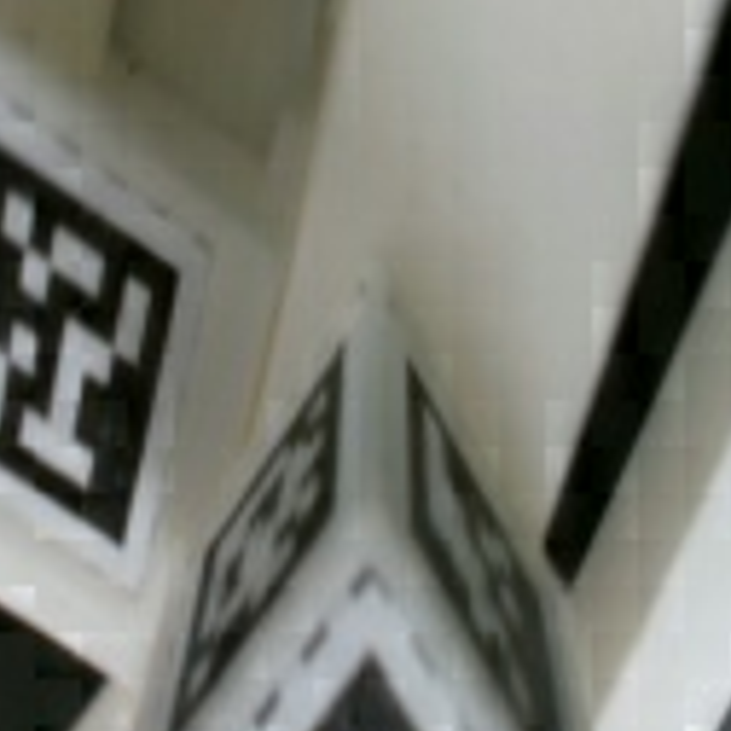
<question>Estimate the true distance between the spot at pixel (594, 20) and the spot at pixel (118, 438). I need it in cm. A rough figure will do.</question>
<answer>5 cm</answer>
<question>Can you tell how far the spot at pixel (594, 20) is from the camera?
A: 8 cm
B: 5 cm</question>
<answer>A</answer>
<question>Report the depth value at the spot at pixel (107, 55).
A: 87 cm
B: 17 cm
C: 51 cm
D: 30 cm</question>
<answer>B</answer>
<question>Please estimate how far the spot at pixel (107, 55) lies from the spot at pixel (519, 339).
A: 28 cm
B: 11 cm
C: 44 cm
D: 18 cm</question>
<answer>B</answer>
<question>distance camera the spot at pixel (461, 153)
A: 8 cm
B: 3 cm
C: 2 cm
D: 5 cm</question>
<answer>A</answer>
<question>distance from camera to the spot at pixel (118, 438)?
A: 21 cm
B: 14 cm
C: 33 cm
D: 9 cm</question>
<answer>D</answer>
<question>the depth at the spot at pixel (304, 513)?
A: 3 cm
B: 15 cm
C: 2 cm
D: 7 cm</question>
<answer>D</answer>
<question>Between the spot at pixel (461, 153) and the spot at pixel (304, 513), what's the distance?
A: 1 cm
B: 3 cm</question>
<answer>B</answer>
